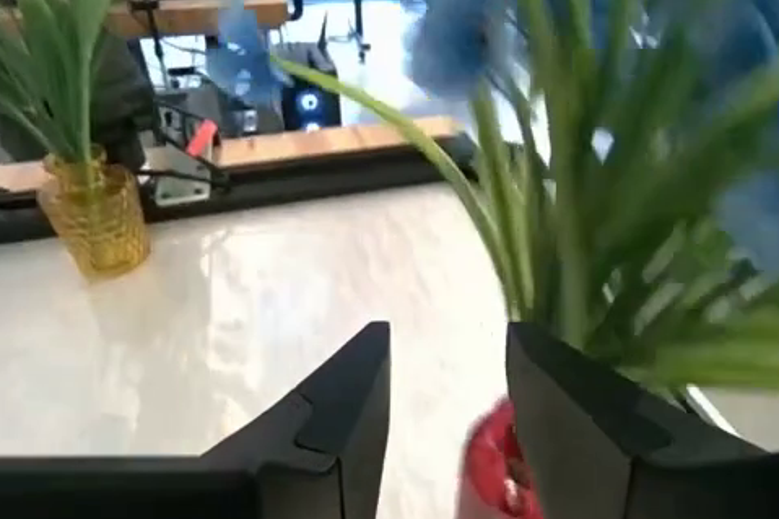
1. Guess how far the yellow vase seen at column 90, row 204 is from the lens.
42 cm
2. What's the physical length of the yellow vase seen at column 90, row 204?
10 cm
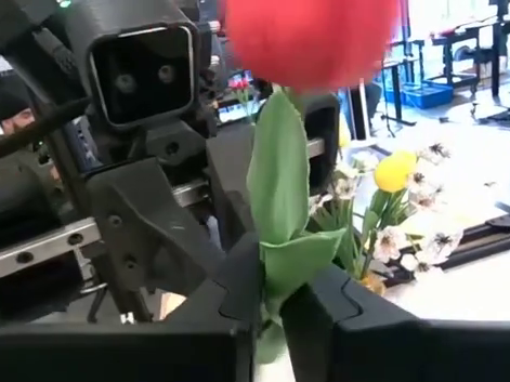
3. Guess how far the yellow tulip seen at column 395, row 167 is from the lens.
38 cm
